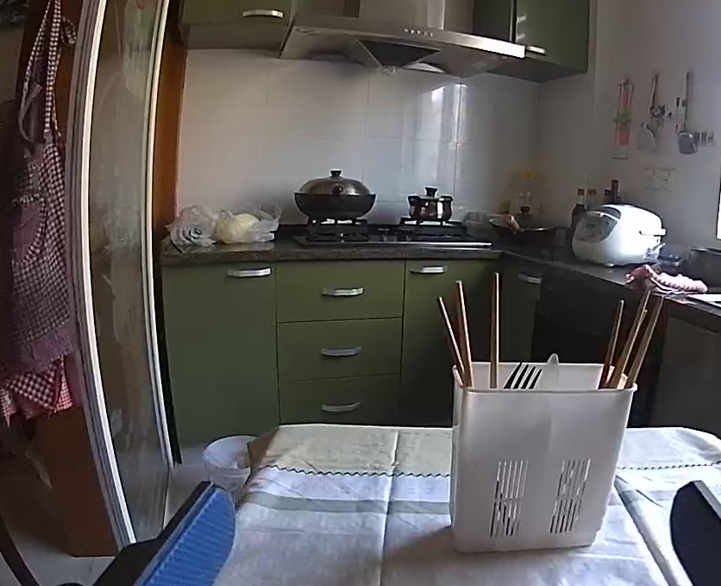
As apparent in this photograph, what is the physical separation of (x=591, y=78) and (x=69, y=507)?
262.2 centimetres

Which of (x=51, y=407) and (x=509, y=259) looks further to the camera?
(x=509, y=259)

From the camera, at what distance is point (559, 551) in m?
0.406

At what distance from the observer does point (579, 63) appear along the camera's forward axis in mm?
2133

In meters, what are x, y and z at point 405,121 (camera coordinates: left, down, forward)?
(-0.193, -0.811, 2.414)

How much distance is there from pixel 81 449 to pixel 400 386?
123.2cm

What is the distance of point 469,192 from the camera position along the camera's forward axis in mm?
2552

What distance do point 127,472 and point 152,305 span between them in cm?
69.8

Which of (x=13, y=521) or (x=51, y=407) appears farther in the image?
(x=13, y=521)

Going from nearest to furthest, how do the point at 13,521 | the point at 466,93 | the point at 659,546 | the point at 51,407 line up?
the point at 659,546 < the point at 51,407 < the point at 13,521 < the point at 466,93

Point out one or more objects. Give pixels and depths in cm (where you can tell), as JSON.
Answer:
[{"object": "dark fork", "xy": [519, 371], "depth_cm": 43.7}, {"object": "glass sliding door", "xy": [128, 258]}, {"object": "stove", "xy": [387, 228]}, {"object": "white slotted utensil holder", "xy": [540, 457], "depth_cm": 39.0}]

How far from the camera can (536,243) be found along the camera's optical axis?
2130mm

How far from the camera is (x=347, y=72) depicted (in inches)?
90.91

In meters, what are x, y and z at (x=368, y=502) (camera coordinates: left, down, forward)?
(-0.004, 0.208, 0.503)

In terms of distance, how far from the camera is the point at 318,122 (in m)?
2.325

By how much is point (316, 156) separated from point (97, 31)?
1.609m

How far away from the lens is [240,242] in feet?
6.555

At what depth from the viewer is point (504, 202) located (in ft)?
8.534
